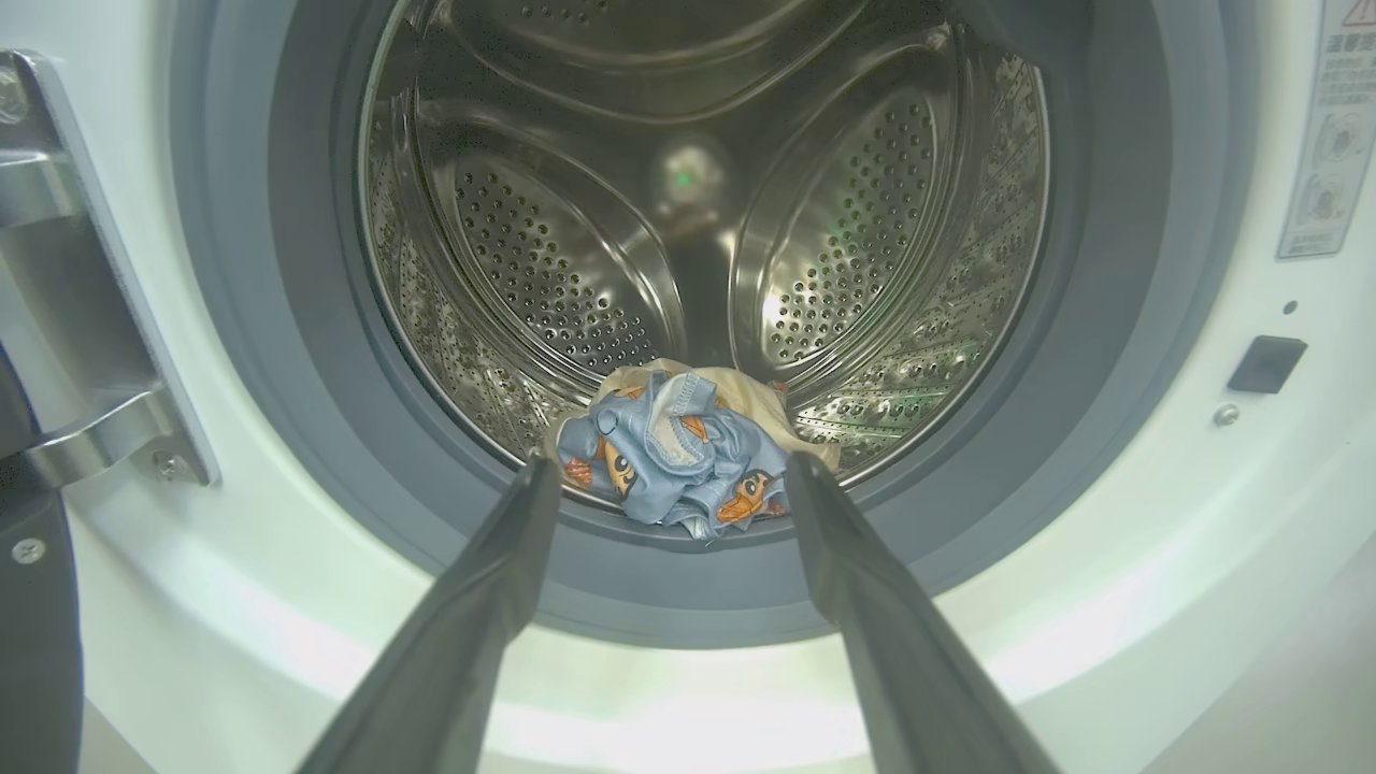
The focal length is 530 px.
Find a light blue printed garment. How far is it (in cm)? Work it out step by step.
Pixel: (661, 449)
Edge pixels: (599, 402), (765, 512)
Span in pixels = sqrt((765 - 599)^2 + (512 - 402)^2) = 199 px
Physical span ≈ 11.0 cm
Depth = focal length * physical span / span in pixels = 530 * 11.0 / 199 = 29.3 cm
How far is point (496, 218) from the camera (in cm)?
51.0
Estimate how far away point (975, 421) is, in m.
0.24
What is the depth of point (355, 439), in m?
0.20
